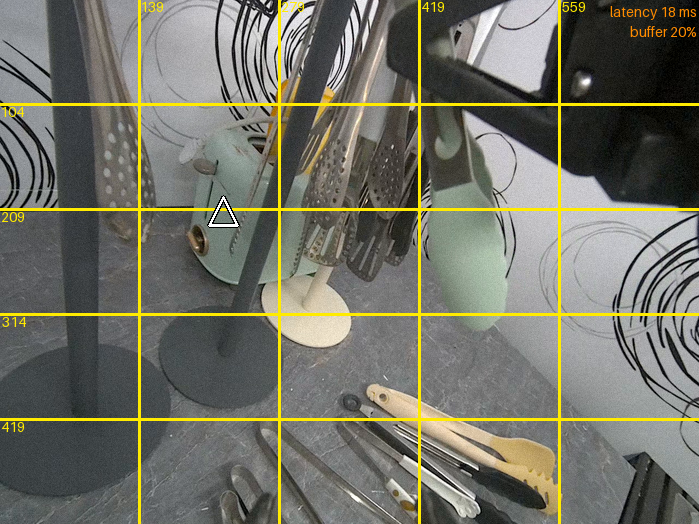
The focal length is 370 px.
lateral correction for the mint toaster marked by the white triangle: Left
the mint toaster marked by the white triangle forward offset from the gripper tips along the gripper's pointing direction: 0.376 meters
